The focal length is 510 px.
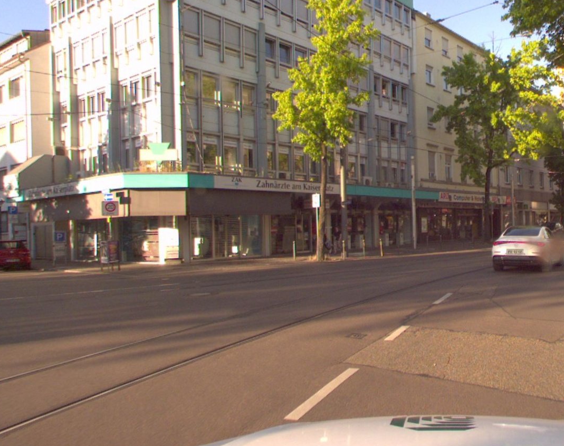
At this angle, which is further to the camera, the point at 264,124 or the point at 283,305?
the point at 264,124

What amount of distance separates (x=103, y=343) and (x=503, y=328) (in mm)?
5575

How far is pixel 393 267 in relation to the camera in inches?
717

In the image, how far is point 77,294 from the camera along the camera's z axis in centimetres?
1537

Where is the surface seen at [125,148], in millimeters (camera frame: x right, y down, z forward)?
(-7441, -3820, 29658)

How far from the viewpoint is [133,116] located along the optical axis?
28944 mm

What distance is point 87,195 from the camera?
2656 cm

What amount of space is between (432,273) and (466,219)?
3046cm

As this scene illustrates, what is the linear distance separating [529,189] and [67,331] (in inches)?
2102

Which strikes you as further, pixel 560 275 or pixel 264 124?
pixel 264 124

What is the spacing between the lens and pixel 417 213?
38.2 m

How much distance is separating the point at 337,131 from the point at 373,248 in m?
11.3

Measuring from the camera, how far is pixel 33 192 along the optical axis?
3040 cm

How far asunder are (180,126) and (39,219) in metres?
9.83

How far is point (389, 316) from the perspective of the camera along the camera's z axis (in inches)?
332

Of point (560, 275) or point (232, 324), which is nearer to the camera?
point (232, 324)

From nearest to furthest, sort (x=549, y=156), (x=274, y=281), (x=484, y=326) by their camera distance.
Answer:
(x=484, y=326), (x=274, y=281), (x=549, y=156)

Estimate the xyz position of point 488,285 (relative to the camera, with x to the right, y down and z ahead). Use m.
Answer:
(5.09, 1.54, 11.82)

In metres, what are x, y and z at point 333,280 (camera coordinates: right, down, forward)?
(1.56, 1.61, 14.75)

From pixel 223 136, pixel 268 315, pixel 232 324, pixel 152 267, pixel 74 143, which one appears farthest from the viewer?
pixel 74 143

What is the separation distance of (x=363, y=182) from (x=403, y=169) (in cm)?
682

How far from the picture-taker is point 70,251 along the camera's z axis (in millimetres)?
33056

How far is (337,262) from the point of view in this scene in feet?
80.4
